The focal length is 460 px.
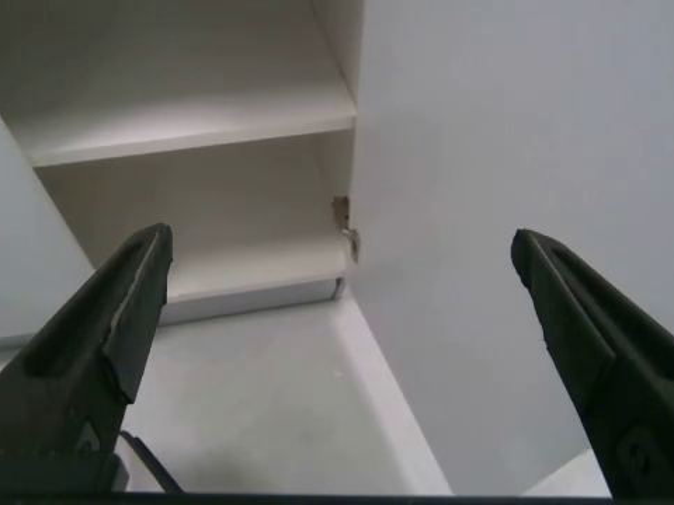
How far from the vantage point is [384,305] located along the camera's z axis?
0.630 metres

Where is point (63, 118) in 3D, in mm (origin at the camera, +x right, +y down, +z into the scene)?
(-334, -164, 544)

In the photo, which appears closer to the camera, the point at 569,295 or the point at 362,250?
the point at 569,295

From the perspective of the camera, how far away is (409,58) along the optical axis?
40.3 centimetres

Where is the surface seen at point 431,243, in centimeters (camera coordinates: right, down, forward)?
(9.2, -0.9, 45.5)

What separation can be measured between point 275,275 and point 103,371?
2.170 ft

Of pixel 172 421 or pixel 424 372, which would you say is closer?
pixel 424 372

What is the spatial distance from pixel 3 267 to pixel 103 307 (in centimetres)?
64.5

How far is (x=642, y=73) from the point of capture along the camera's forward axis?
0.213m

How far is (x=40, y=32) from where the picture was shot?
2.150 ft

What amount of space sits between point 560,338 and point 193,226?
2.477 ft

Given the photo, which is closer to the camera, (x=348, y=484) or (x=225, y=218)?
(x=348, y=484)

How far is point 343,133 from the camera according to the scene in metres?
0.642

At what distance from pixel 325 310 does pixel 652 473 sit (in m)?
0.755

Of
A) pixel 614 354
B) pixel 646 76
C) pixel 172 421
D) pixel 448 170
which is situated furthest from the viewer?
pixel 172 421

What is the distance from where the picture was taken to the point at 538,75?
10.72 inches

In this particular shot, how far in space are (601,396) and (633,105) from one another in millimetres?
183

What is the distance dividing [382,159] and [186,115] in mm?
244

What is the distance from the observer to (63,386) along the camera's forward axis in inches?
2.83

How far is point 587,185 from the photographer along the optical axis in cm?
25.7

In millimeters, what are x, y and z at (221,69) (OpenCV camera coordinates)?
(-156, -247, 611)

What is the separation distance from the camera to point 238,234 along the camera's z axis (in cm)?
78.4

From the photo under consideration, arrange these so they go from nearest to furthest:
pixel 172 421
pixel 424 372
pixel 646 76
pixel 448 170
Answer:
pixel 646 76
pixel 448 170
pixel 424 372
pixel 172 421
